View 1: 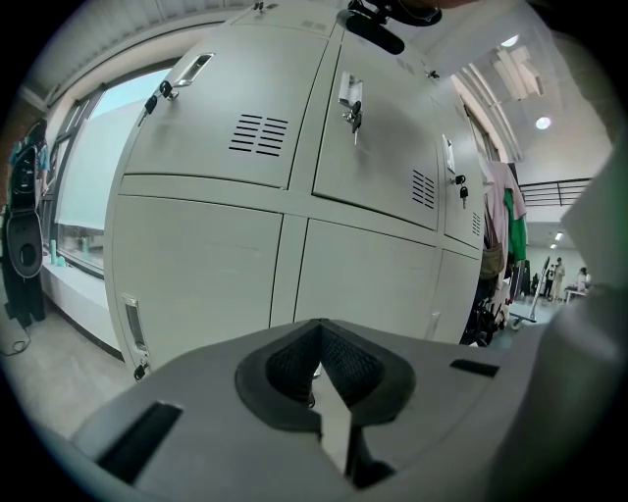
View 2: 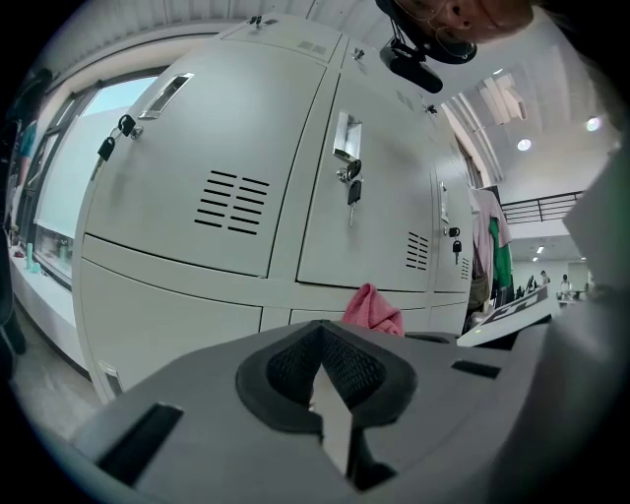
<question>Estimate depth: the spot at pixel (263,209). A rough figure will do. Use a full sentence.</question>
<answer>Along the camera's viewing axis, the spot at pixel (263,209) is 147 millimetres out.</answer>
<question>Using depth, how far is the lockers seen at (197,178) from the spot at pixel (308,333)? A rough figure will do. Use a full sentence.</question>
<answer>The segment joining the lockers seen at (197,178) and the spot at pixel (308,333) has a length of 180 millimetres.</answer>
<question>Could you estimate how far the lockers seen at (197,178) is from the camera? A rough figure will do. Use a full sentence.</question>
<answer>Looking through the camera, the lockers seen at (197,178) are about 122 millimetres away.</answer>
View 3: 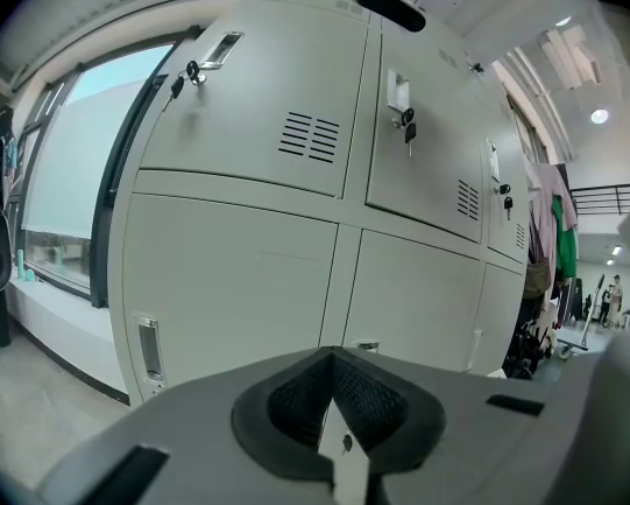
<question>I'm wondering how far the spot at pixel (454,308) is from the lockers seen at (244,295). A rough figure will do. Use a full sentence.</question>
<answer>Taking depth into account, the lockers seen at (244,295) and the spot at pixel (454,308) are 328 millimetres apart.</answer>
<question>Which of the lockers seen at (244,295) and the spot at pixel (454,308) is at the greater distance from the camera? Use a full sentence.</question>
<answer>Of the pair the lockers seen at (244,295) and the spot at pixel (454,308), the one farther out is the spot at pixel (454,308).</answer>
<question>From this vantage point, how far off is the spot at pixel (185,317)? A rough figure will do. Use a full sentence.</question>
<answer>The image puts the spot at pixel (185,317) at a depth of 173 millimetres.</answer>
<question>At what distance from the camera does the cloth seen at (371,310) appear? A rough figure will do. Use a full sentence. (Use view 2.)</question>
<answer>Along the camera's viewing axis, the cloth seen at (371,310) is 164 millimetres out.</answer>
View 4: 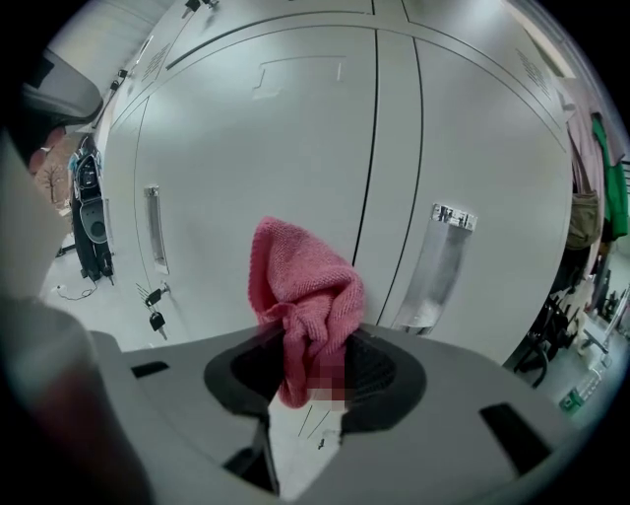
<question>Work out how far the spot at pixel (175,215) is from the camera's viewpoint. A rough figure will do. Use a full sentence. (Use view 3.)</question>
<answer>The estimated depth of the spot at pixel (175,215) from the camera is 170 millimetres.</answer>
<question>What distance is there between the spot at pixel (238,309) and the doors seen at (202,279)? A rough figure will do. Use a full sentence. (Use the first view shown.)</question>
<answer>The straight-line distance between the spot at pixel (238,309) and the doors seen at (202,279) is 58 millimetres.</answer>
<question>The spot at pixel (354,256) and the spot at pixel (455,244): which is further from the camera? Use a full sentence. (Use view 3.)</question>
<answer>Given the spot at pixel (354,256) and the spot at pixel (455,244), the farther one from the lens is the spot at pixel (455,244).</answer>
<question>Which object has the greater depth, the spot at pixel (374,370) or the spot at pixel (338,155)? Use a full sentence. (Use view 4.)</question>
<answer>Out of the spot at pixel (374,370) and the spot at pixel (338,155), the one further from the camera is the spot at pixel (338,155).</answer>
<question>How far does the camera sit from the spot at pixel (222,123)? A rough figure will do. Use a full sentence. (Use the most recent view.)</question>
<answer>From where the picture was taken, the spot at pixel (222,123) is about 83 millimetres away.</answer>
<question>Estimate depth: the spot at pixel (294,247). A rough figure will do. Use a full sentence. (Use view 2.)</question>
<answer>The spot at pixel (294,247) lies at roughly 158 millimetres from the camera.</answer>
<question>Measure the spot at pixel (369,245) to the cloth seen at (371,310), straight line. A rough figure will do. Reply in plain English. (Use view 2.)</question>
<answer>Straight-line distance, the spot at pixel (369,245) to the cloth seen at (371,310): 84 millimetres.</answer>
